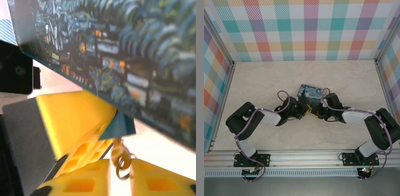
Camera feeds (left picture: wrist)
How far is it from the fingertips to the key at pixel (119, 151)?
I estimate 9 mm.

